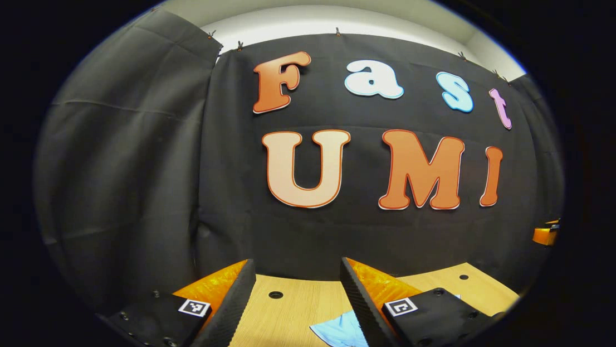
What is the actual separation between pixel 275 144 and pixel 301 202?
277mm

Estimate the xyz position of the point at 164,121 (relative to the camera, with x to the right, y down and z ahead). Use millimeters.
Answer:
(-526, -233, 475)

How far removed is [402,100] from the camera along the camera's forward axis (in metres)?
0.55

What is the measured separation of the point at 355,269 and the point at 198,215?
27.96 inches

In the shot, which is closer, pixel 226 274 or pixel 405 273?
pixel 226 274

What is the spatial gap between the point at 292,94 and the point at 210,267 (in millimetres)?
917

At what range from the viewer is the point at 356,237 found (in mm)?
616

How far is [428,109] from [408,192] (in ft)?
1.20

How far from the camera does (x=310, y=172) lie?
65.3 cm

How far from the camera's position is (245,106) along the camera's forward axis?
0.74 meters

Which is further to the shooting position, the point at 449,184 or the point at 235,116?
the point at 235,116

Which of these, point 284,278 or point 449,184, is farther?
point 284,278

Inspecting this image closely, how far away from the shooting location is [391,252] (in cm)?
58.9

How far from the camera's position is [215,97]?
680mm

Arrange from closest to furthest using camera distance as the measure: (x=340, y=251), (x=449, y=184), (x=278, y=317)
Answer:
1. (x=278, y=317)
2. (x=449, y=184)
3. (x=340, y=251)

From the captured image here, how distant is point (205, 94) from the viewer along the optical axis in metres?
0.65

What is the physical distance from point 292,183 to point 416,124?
530 millimetres

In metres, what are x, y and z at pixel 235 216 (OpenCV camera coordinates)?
(-0.299, 0.197, 0.676)

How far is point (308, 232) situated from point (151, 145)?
0.70 m

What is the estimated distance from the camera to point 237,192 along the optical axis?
27.41 inches

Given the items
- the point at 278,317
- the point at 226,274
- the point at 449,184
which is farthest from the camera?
the point at 449,184

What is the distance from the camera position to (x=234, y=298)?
3.07 inches

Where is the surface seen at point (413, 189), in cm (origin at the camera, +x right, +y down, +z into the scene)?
(37.1, 5.6, 54.5)
